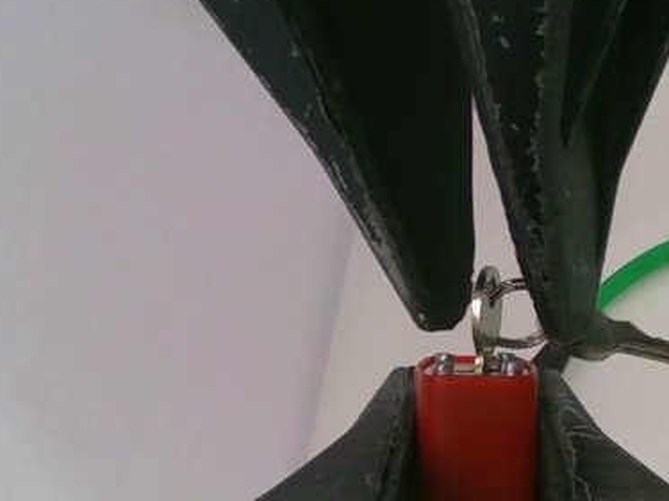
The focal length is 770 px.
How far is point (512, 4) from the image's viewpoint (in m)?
0.09

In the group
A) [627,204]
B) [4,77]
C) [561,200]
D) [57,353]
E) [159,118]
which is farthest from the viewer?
[159,118]

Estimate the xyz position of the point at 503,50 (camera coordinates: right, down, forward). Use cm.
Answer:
(2.0, -2.4, 8.9)

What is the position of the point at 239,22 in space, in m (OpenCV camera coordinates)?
(-0.011, -0.029, 0.103)

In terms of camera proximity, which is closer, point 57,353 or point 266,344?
point 57,353

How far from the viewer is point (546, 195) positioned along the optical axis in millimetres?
101

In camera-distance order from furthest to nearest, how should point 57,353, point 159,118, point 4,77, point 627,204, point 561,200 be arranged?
point 159,118
point 4,77
point 57,353
point 627,204
point 561,200

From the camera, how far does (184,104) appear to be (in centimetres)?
91.3

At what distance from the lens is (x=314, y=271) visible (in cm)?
91.7

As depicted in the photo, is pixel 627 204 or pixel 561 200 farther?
pixel 627 204

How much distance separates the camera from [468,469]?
0.10m

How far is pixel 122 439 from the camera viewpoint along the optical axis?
775 millimetres

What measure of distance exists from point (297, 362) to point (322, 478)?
0.79 m

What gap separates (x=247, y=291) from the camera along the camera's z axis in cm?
87.4

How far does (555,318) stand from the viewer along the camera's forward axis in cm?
11.5

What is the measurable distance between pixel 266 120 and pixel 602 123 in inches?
33.93

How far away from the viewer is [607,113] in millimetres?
109

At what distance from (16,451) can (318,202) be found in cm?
40.9

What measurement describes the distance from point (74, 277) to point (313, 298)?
24.6 centimetres

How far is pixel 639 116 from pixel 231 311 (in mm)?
765

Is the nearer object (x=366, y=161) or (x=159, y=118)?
(x=366, y=161)

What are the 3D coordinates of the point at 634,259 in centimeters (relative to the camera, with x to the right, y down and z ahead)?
(18.2, 0.5, 44.4)

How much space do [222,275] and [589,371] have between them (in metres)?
0.50
